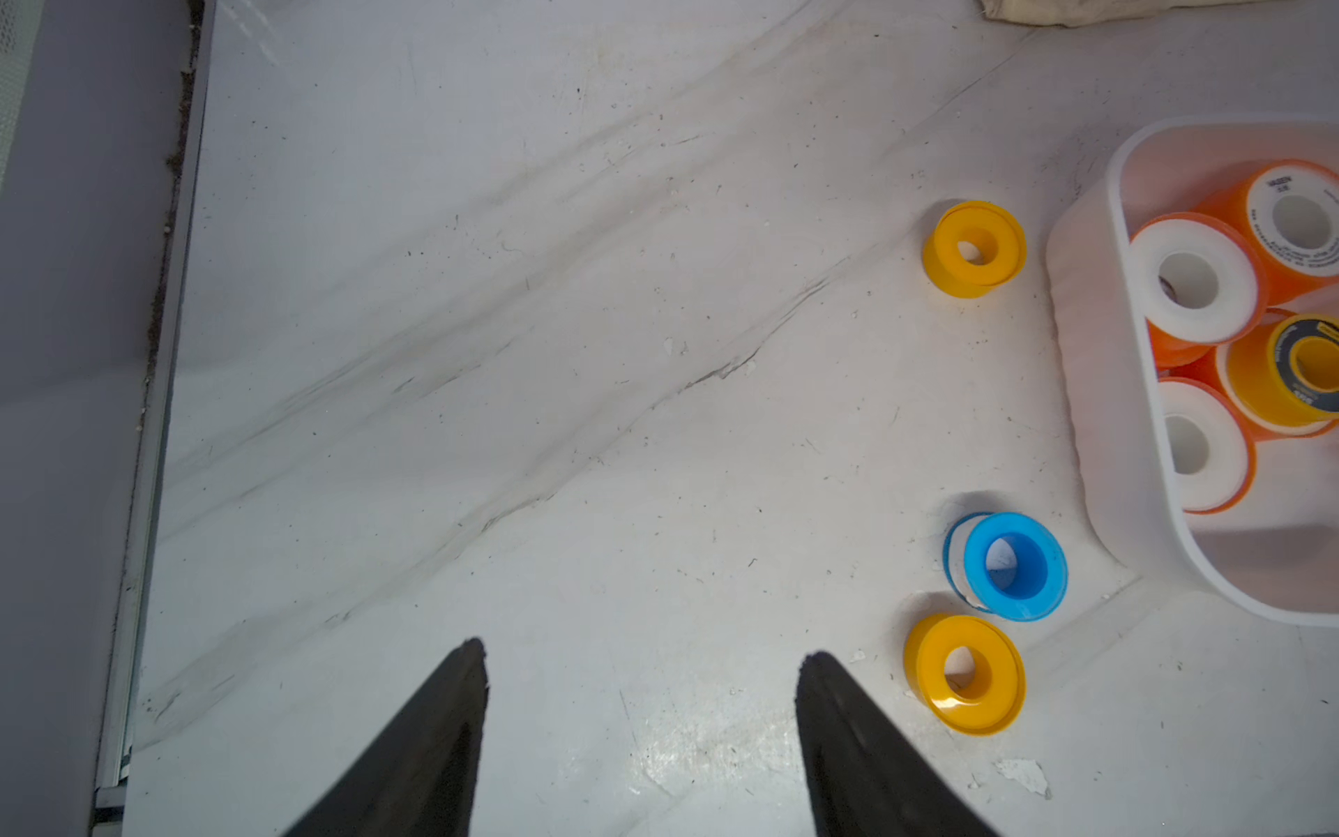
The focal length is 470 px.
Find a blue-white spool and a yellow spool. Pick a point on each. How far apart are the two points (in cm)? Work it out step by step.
Blue-white spool: at (987, 542), depth ≈ 25.9 cm
Yellow spool: at (978, 224), depth ≈ 30.3 cm
Difference across the image ≈ 18.2 cm
Depth difference = 30.3 - 25.9 = 4.4 cm
Total distance = √(difference across the image² + depth difference²) = √(18.2² + 4.4²) = 18.7 cm
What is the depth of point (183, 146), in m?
0.410
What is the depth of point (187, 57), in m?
0.428
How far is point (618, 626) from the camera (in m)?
0.282
